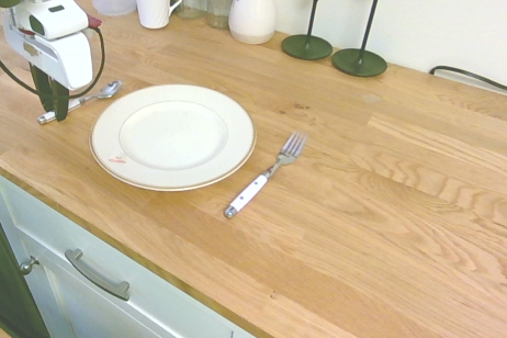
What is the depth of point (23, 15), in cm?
57.5
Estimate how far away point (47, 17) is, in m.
0.566
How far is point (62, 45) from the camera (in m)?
0.574
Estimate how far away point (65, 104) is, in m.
0.692
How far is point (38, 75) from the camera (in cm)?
69.5
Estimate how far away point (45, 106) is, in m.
0.732
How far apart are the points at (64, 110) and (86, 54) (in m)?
0.138
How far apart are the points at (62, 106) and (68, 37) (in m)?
0.145
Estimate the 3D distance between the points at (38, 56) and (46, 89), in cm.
8.9
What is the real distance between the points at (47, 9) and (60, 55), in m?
0.064
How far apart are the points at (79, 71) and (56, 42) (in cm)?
5.1
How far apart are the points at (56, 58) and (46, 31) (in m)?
0.054
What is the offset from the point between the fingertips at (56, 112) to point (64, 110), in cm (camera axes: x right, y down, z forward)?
2.2, -0.3, -3.1
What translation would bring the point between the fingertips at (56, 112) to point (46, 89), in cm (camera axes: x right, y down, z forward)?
-1.3, -3.8, -1.1
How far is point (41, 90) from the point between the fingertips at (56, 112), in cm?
4.5
